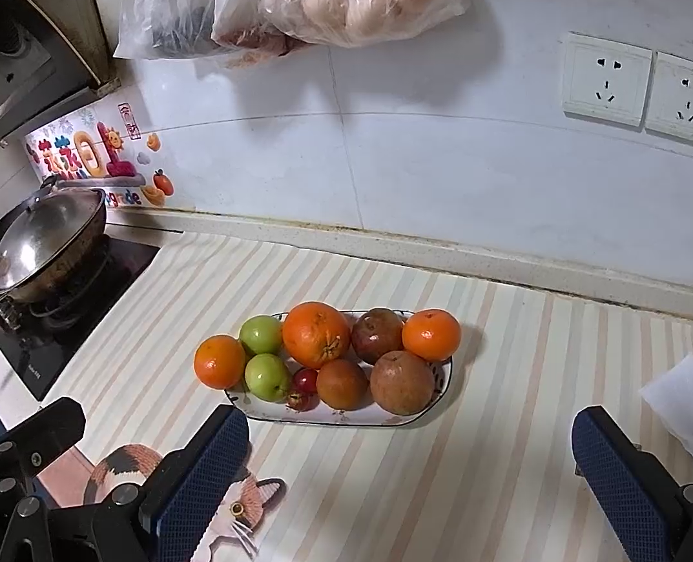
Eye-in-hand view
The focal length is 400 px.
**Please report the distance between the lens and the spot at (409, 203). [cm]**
around 53.4cm

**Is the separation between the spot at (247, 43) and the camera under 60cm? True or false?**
true

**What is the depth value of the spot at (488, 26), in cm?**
around 32.4cm

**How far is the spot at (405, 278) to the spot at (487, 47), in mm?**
around 339mm

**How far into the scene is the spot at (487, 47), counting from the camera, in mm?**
around 341mm

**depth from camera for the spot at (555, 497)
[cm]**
around 31.2cm

